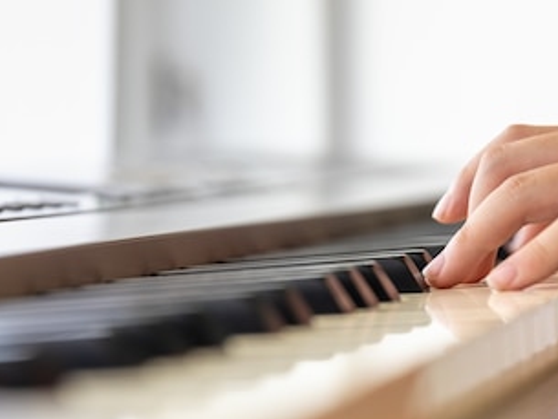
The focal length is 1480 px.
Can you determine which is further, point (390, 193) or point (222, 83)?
point (222, 83)

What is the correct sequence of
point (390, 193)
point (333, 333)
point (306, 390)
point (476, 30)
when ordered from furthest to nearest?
1. point (476, 30)
2. point (390, 193)
3. point (333, 333)
4. point (306, 390)

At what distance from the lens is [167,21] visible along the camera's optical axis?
6.99ft

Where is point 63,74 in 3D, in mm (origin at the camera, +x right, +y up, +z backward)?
(-265, 166, -1843)

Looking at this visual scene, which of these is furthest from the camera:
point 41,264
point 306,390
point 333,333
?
point 41,264

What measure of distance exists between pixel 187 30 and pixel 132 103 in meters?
0.23

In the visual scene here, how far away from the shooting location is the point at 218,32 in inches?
87.6

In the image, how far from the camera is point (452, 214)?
0.73 metres

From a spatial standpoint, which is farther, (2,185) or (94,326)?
(2,185)

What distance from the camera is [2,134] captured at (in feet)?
5.70

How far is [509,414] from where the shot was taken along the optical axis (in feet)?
1.50

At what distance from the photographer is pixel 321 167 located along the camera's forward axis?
1.50 metres

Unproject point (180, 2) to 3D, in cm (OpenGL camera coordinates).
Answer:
(-14, 30, -216)

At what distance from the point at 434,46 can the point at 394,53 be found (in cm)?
7

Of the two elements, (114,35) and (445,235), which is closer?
(445,235)

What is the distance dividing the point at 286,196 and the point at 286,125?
125 cm

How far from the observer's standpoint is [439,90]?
7.57 ft

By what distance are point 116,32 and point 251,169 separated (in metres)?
0.62

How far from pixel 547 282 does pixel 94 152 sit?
1.31 metres

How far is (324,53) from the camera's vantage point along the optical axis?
7.66 feet

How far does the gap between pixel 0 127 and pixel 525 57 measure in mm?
870

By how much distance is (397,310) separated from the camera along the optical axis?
0.56m

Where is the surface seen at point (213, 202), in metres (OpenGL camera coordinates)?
(-0.04, 0.00, -0.97)
